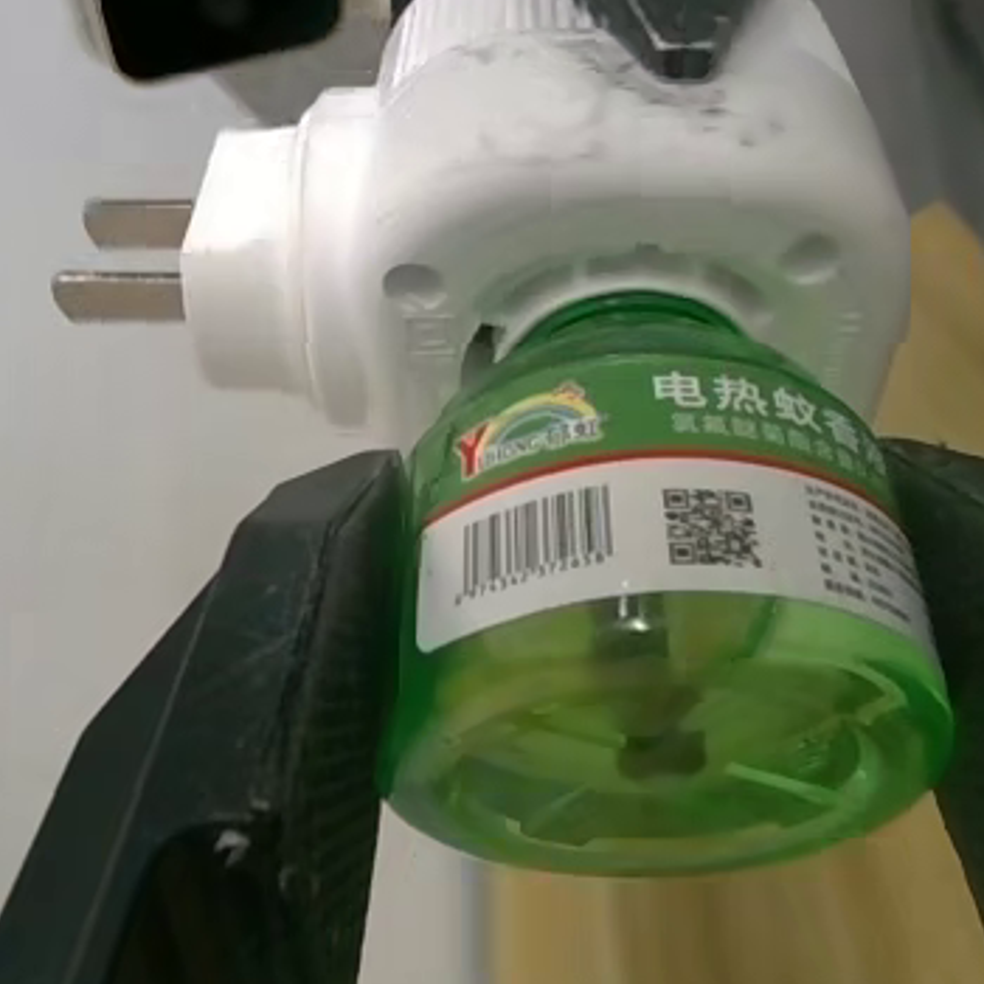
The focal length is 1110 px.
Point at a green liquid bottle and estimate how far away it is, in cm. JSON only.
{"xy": [673, 667], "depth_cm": 7.0}
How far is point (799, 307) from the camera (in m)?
0.102
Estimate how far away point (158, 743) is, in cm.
6.1
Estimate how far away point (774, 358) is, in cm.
9.0
